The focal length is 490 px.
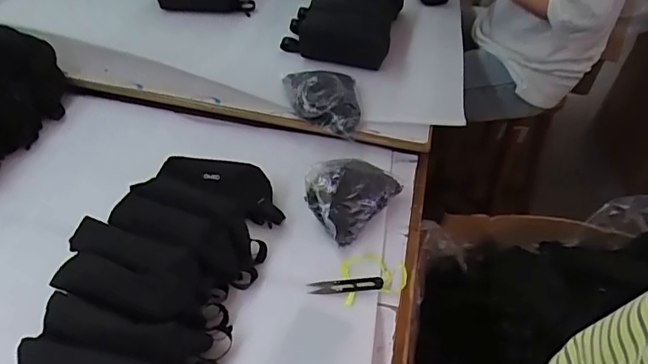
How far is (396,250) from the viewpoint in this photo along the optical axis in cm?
75.5

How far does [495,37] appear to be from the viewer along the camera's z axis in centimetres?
123.6

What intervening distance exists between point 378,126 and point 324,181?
0.216m

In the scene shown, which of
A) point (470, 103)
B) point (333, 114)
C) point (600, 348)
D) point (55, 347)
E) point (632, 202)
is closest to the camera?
point (600, 348)

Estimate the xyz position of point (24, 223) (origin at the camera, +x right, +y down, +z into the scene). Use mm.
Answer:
(-447, 62, 736)

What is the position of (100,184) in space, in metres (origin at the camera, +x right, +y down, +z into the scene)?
(-0.343, 0.003, 0.759)

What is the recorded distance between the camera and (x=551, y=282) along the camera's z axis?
38.28 inches

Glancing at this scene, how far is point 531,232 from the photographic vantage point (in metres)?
1.071

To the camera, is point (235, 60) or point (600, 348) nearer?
point (600, 348)

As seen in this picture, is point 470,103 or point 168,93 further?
point 470,103

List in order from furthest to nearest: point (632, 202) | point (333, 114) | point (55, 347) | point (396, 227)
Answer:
1. point (632, 202)
2. point (333, 114)
3. point (396, 227)
4. point (55, 347)

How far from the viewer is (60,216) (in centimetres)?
74.0

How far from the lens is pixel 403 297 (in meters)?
0.693

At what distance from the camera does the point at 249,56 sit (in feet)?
3.441

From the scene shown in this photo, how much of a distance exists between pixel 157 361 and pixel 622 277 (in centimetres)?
82.4

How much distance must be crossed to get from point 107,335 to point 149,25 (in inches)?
30.67

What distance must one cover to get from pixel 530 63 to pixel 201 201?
2.938ft

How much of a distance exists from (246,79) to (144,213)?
1.609ft

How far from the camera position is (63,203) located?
2.456 ft

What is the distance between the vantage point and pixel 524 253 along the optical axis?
3.394 feet

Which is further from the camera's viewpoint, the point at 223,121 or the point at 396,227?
the point at 223,121

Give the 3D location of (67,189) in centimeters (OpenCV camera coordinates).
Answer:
(-39.8, 1.1, 76.5)

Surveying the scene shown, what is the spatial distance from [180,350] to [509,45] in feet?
3.396
